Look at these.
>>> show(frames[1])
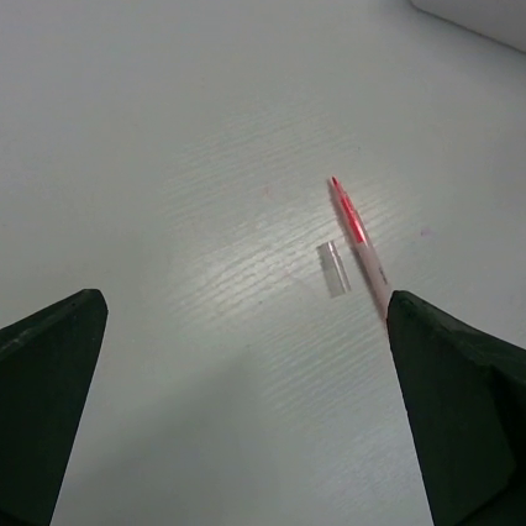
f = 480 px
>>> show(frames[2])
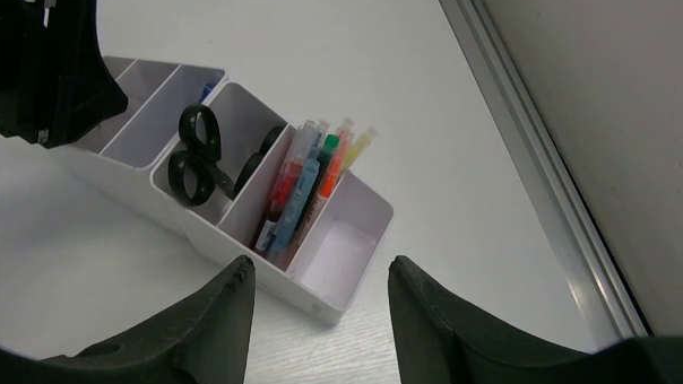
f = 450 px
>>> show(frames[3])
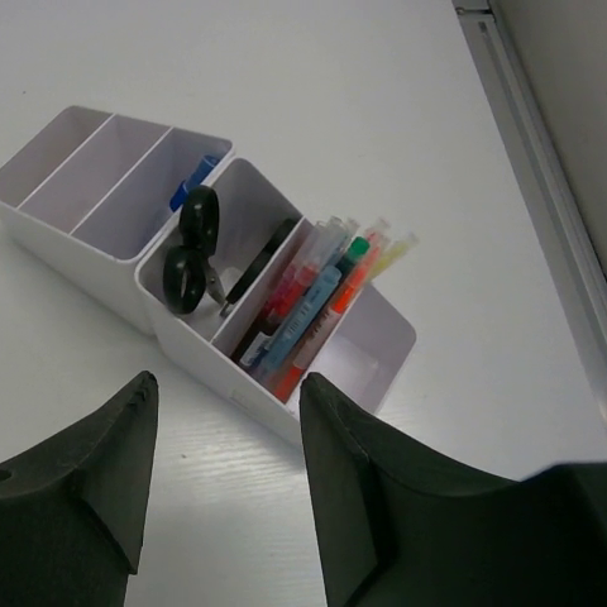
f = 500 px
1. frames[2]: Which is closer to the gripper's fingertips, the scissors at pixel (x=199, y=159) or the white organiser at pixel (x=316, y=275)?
scissors
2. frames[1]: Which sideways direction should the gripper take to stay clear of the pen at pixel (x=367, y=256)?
left
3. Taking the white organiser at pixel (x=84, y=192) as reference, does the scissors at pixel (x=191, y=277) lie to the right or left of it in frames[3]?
right
